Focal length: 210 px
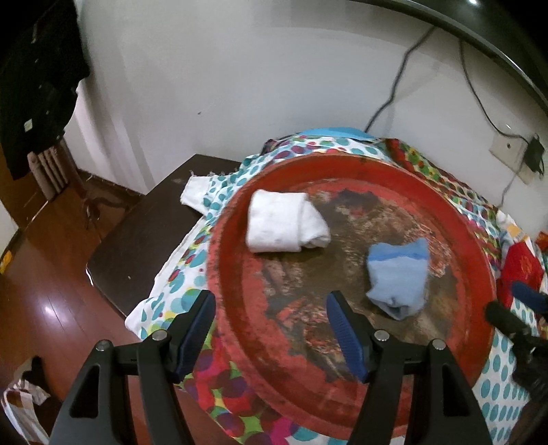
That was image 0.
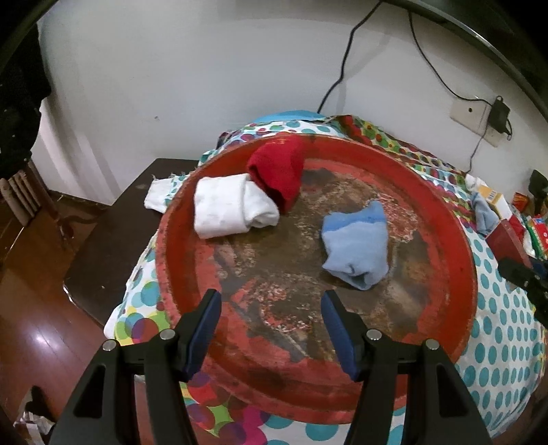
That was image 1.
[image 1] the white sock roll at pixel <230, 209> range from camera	17.6 centimeters
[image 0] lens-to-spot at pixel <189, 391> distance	12.7 centimeters
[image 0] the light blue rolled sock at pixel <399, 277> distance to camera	14.9 centimeters
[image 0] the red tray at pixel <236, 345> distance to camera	11.8 centimeters
